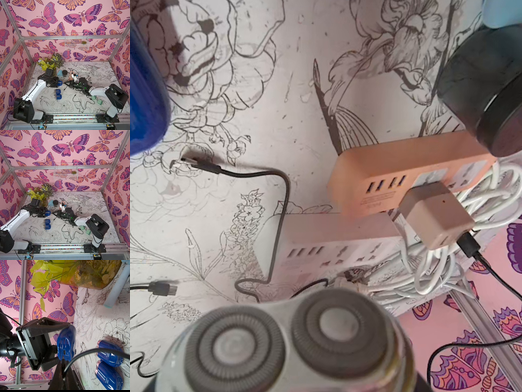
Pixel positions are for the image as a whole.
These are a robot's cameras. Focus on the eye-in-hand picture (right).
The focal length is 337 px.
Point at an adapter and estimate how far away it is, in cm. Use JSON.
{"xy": [437, 212], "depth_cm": 27.4}
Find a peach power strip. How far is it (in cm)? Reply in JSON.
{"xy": [407, 167], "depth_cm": 26.9}
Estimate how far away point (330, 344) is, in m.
0.069
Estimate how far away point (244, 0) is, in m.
0.158
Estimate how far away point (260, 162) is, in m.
0.239
